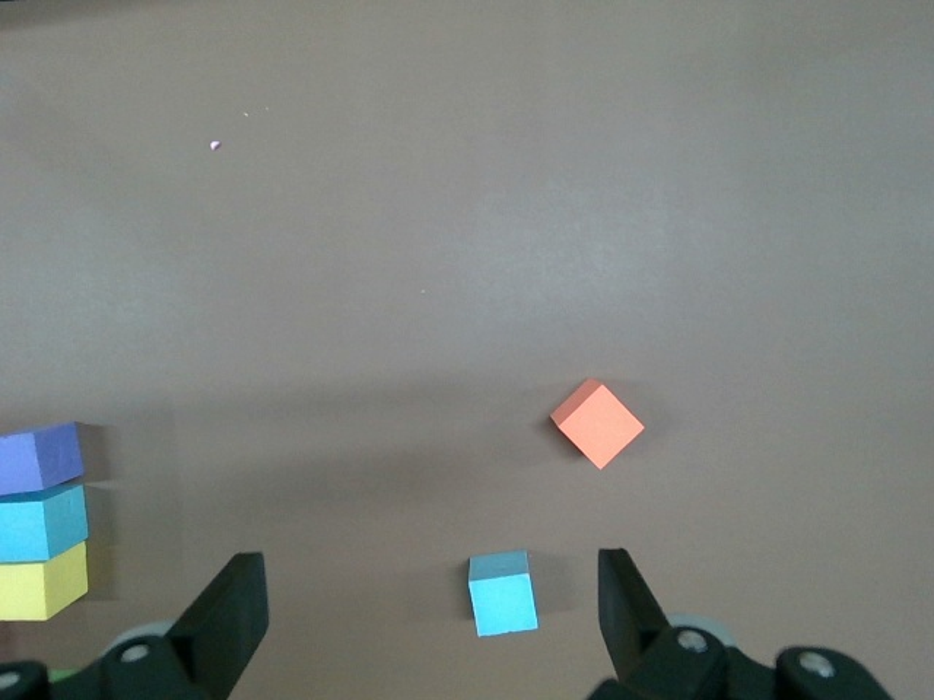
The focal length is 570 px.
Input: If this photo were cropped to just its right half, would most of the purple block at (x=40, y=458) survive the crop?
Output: no
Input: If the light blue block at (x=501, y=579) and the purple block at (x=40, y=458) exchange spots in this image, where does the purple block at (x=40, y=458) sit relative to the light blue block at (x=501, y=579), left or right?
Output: right
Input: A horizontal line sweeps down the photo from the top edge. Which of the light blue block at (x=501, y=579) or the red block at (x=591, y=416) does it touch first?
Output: the red block
